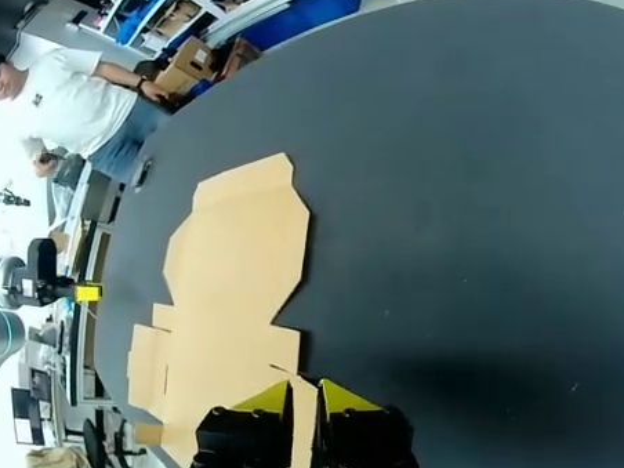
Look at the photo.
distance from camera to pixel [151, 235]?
Maybe 48.5 cm.
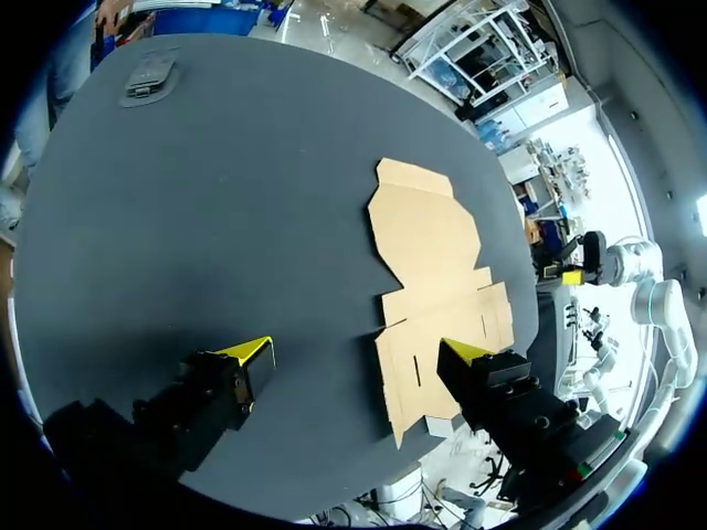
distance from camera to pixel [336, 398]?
Maybe 19.9 cm.
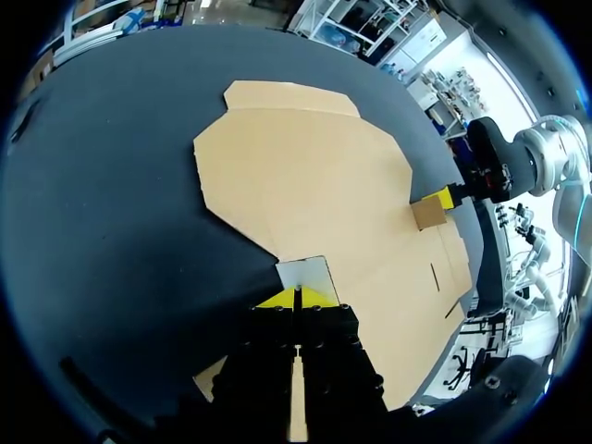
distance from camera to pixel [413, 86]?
Maybe 252.1 cm.
